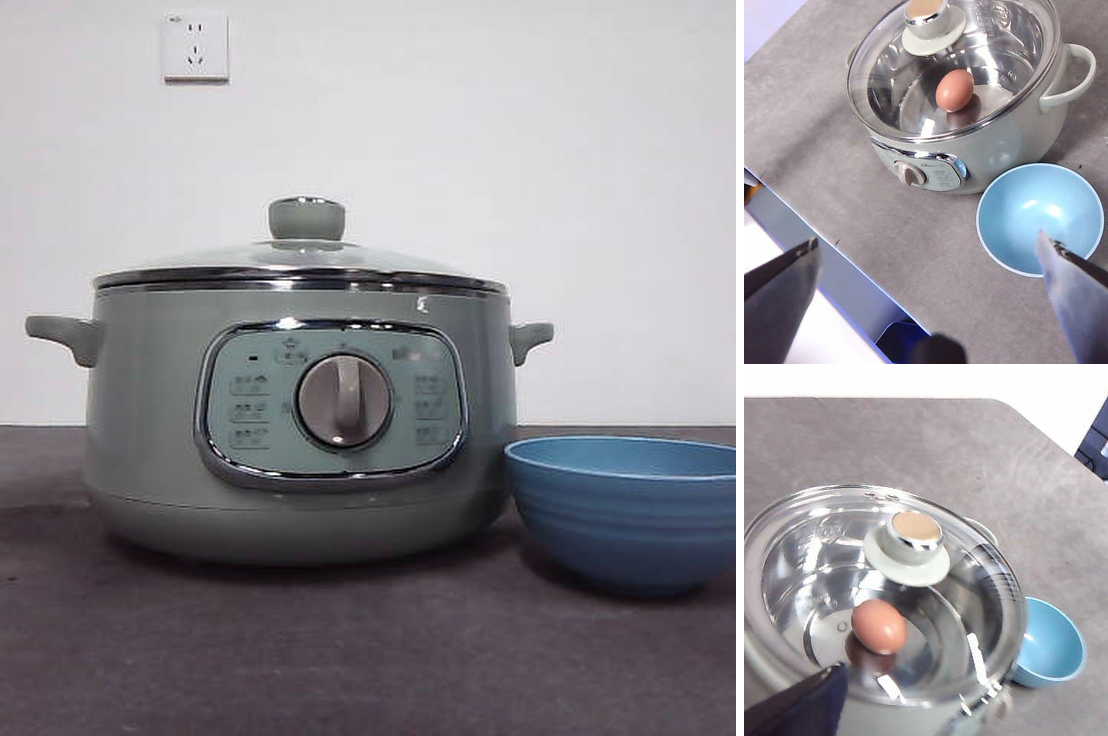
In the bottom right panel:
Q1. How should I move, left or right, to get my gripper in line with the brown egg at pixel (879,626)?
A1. left

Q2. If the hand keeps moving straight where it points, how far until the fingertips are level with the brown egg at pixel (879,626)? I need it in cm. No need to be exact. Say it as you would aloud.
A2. twenty-two centimetres

